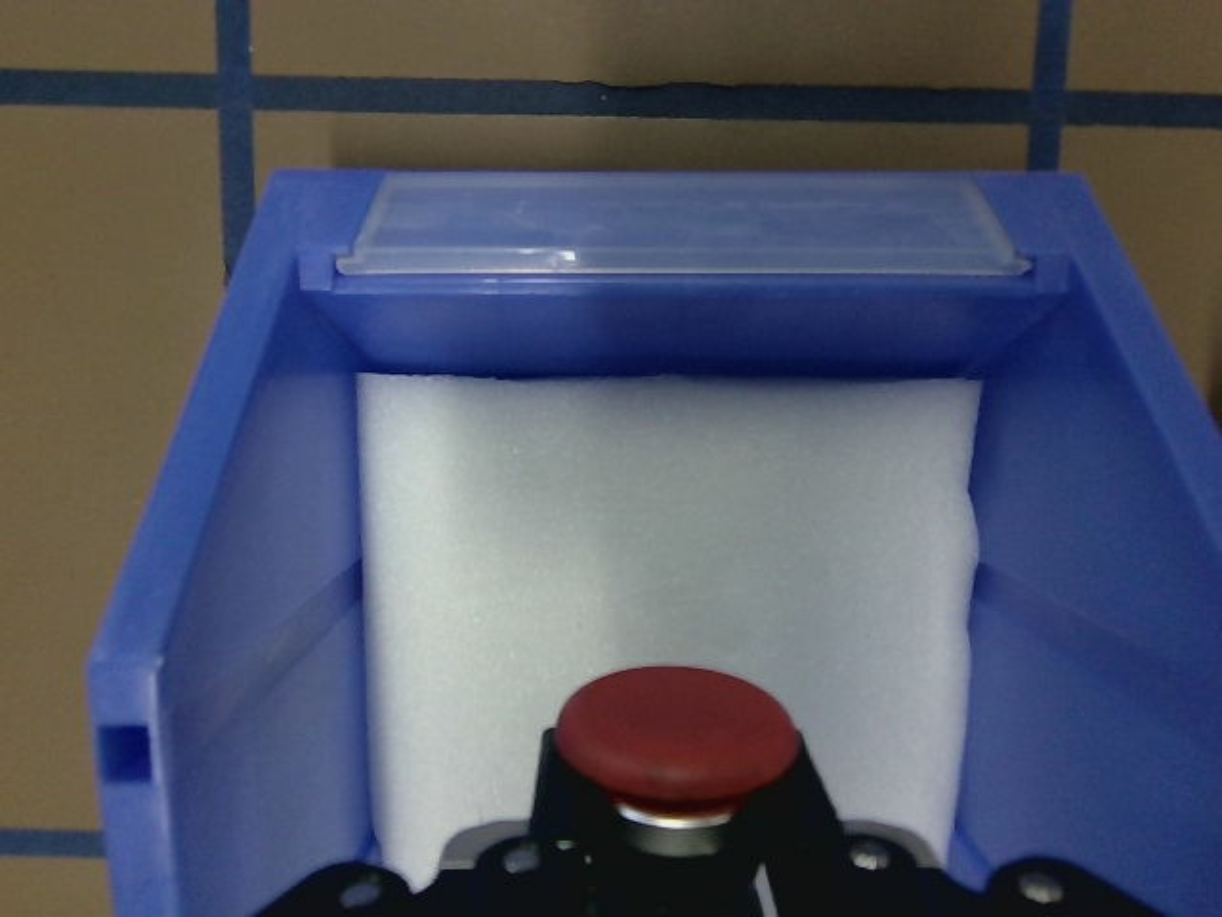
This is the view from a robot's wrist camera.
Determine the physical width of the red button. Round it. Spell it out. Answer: Four centimetres.
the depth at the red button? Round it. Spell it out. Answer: Thirteen centimetres.
